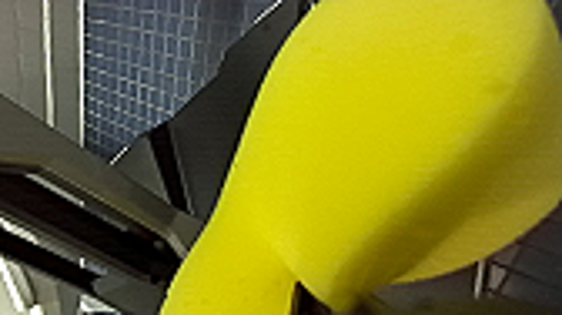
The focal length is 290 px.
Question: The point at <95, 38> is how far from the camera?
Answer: 38.6 inches

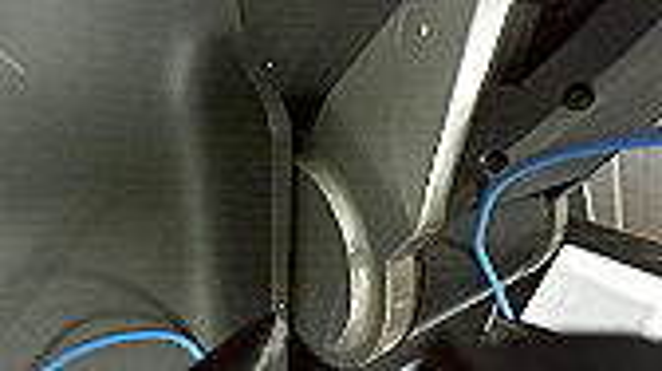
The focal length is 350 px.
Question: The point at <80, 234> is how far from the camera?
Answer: 6.3 inches

